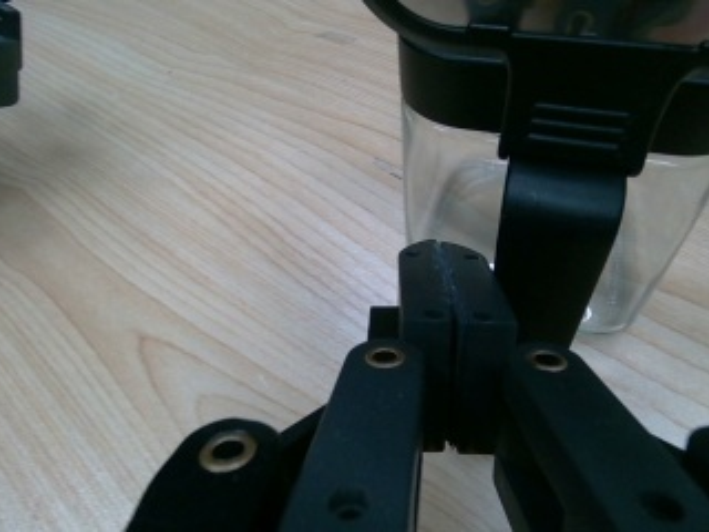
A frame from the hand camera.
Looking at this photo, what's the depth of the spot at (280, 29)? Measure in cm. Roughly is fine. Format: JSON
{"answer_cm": 29}
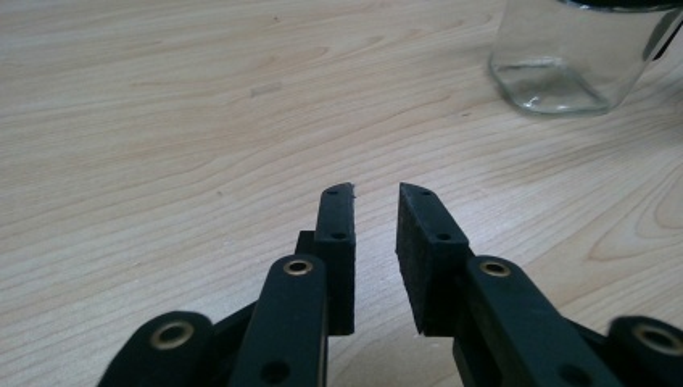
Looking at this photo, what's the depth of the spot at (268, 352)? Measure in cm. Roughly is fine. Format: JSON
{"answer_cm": 5}
